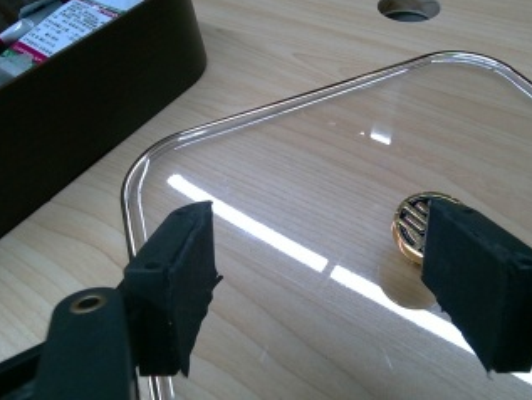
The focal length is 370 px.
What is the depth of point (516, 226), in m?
0.174
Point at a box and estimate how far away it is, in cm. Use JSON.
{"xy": [22, 140], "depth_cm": 17.7}
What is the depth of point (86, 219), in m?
0.195
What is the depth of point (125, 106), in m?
0.217
